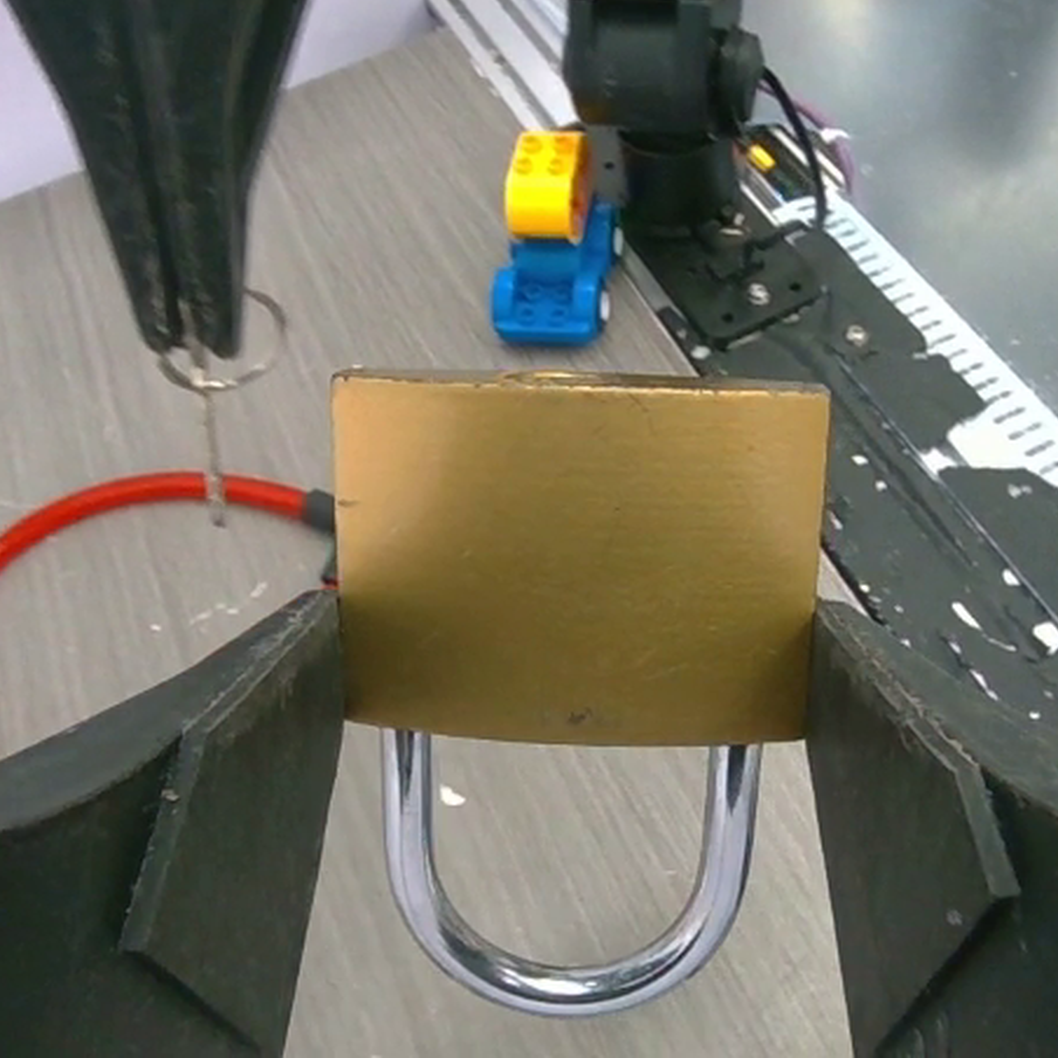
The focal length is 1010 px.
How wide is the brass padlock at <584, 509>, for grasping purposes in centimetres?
approx. 6.4 cm
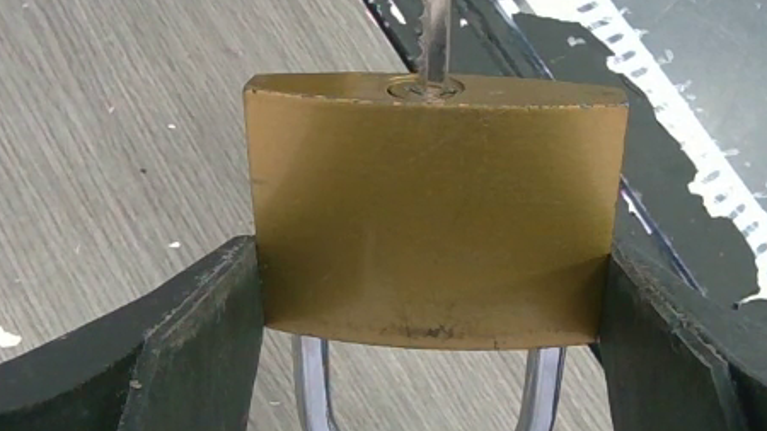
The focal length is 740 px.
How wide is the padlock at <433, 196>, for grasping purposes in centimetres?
approx. 6.4 cm
